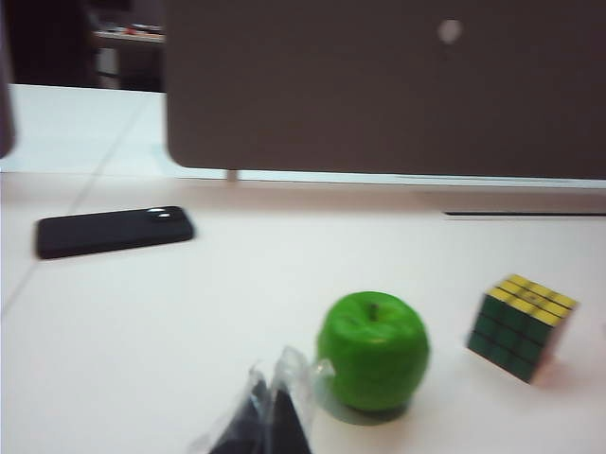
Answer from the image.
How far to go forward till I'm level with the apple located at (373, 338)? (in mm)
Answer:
141 mm along the approach axis.
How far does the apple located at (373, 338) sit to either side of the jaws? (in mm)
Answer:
About 48 mm to the right.
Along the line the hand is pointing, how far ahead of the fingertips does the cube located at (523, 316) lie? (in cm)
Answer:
19.8 cm in the pointing direction.
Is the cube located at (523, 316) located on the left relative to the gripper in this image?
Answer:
No
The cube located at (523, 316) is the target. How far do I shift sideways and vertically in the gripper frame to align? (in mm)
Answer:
To center the cube located at (523, 316) on the tool axis, the gripper moves 172 mm to the right and 144 mm down.
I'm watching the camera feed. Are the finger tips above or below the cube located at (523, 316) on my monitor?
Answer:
In the photo, the finger tips are below the cube located at (523, 316).
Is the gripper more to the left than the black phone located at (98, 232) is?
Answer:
No
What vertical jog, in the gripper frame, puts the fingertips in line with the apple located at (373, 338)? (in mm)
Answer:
For the arm to point straight at the apple located at (373, 338), its up/down shift in the gripper's own frame is 114 mm down.
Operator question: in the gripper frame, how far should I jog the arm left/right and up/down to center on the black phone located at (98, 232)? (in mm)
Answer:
The gripper should go 229 mm to the left and 156 mm down.
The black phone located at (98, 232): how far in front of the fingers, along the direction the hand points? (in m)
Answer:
0.348 m or so.
